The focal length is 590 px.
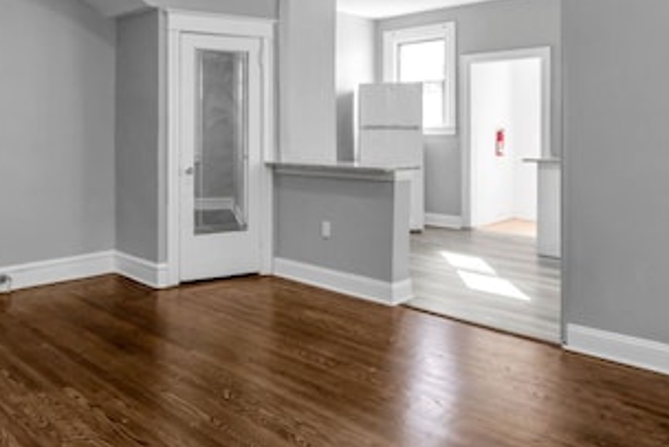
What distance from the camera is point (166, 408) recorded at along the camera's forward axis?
8.94 feet

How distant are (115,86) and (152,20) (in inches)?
30.2

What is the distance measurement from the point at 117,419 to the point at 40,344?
108 cm

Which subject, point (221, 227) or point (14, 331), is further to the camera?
point (221, 227)

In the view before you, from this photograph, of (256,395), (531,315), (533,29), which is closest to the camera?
(256,395)

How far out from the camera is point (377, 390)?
10.2 ft

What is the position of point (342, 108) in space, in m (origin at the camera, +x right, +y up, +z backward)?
(0.07, 1.58, -8.05)

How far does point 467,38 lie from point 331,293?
450 cm

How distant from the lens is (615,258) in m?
3.61

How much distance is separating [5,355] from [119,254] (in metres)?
1.90

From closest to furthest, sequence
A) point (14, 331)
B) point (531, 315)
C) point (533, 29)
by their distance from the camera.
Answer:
point (14, 331)
point (531, 315)
point (533, 29)

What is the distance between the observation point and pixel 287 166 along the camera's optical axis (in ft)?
16.5

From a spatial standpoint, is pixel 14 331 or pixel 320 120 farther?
pixel 320 120

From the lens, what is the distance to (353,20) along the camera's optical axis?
8132 millimetres

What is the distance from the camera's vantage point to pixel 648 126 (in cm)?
341

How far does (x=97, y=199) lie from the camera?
4848mm

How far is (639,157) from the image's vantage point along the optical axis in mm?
3460

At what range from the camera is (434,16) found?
7976 mm

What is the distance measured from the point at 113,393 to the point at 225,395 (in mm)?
534

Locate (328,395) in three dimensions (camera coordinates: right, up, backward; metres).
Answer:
(-0.06, -0.79, -3.01)

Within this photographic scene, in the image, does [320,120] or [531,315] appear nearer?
[531,315]

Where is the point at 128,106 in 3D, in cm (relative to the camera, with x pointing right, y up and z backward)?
(-175, 98, -471)

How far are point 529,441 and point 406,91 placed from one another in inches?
200
